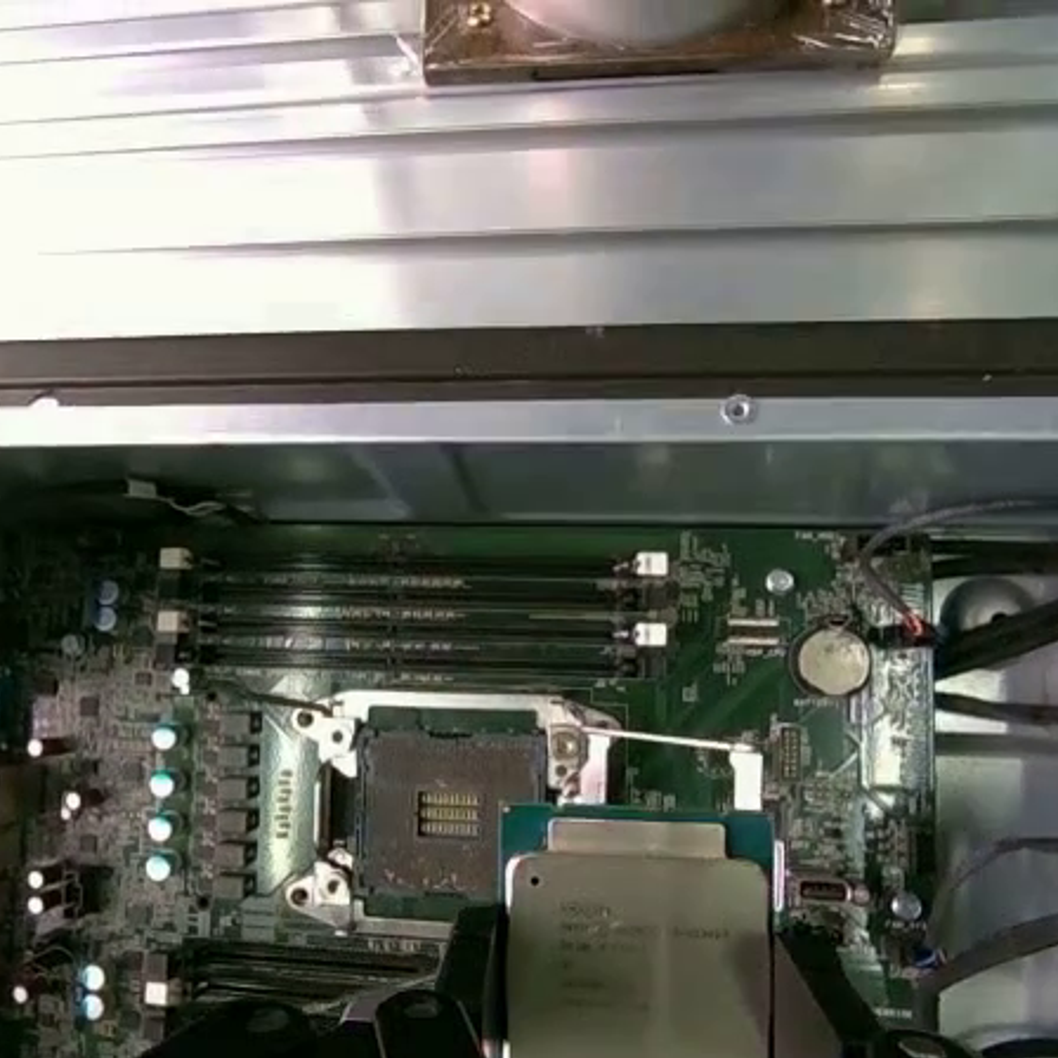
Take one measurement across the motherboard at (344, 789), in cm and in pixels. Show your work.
Physical size: about 27.6 cm
Edge pixels: (25, 823), (930, 728)
Size in the image = sqrt((930 - 25)^2 + (823 - 728)^2) = 910 px
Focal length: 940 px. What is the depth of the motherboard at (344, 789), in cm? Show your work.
Depth = focal length * physical size / size in the image = 940 * 27.6 / 910 = 28.5 cm
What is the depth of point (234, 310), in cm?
31.8
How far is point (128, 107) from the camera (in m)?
0.332
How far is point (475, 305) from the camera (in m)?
0.305
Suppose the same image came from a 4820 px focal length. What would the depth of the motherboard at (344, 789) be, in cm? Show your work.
Depth = focal length * physical size / size in the image = 4820 * 27.6 / 910 = 146.2 cm
